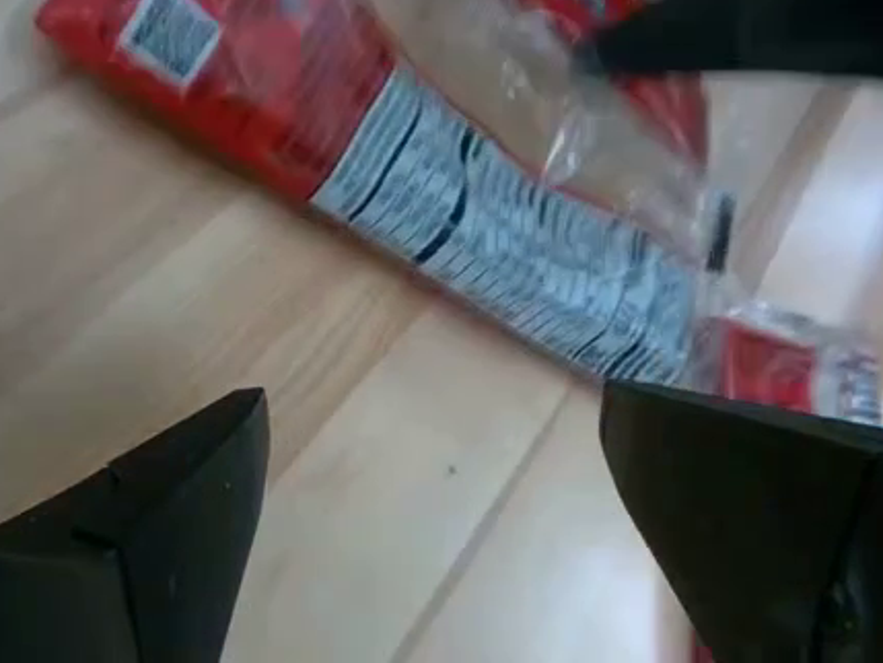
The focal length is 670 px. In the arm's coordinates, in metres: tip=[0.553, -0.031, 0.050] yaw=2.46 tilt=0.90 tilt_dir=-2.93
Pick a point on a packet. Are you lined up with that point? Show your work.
Packet: at (387, 149)
Where the gripper would land if lowered straight down: (299, 436)
Gap right in the image ~ 0.002 m
Gap up in the image ~ 0.057 m
Image right, in the arm's axes = (cos(yaw), sin(yaw)) = (cos(2.46), sin(2.46)) = (-0.777, 0.630)
Image up, in the arm's axes = (-sin(yaw), cos(yaw)) = (-0.630, -0.777)
Move = gap right * image right + gap up * image up = 0.002 * (-0.777, 0.630) + 0.057 * (-0.630, -0.777) = (-0.037, -0.043) m
New position = tip + move = (0.553, -0.031) + (-0.037, -0.043) = (0.516, -0.074) m
Length of the move = sqrt((-0.037)**2 + (-0.043)**2) = 0.057 m
Lined up (within 0.02 m)? 0.057 >= 0.02, so no
